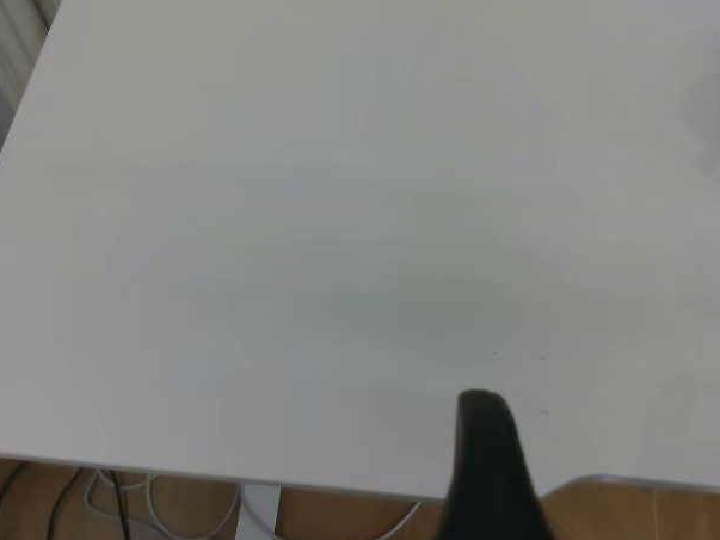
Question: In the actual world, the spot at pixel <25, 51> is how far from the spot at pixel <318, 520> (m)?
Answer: About 0.769 metres.

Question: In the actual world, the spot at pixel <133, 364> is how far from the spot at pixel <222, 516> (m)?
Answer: About 0.756 metres.

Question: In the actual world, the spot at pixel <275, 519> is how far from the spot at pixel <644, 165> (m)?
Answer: About 0.809 metres.

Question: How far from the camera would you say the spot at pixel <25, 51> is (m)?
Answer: I'd estimate 0.707 metres.

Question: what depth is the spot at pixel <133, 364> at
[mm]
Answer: The spot at pixel <133, 364> sits about 496 millimetres away.

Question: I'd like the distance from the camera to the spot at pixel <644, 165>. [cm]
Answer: The spot at pixel <644, 165> sits about 55.6 centimetres away.

